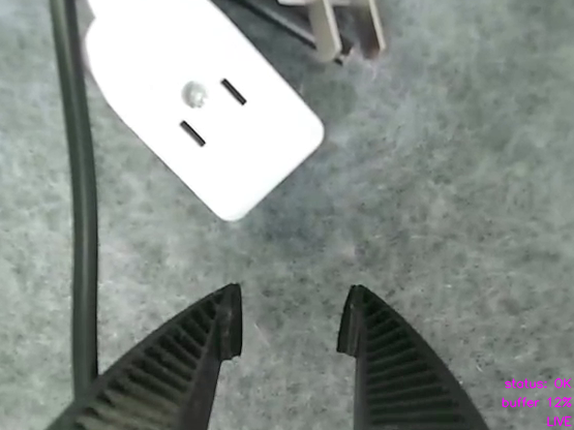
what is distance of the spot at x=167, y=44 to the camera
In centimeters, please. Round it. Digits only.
9

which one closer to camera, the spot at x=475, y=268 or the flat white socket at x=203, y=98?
flat white socket at x=203, y=98

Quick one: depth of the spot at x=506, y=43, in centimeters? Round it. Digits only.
12

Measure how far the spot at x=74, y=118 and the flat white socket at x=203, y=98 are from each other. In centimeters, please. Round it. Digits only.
4

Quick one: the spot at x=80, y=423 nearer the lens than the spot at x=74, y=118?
Yep

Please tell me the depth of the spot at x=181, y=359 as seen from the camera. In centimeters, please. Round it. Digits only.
10

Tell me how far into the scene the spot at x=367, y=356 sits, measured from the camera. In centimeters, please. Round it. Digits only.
10

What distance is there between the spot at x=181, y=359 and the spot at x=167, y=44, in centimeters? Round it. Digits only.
6

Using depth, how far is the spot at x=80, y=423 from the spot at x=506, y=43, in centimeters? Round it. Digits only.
13

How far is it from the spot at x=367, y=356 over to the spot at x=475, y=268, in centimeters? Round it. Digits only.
5

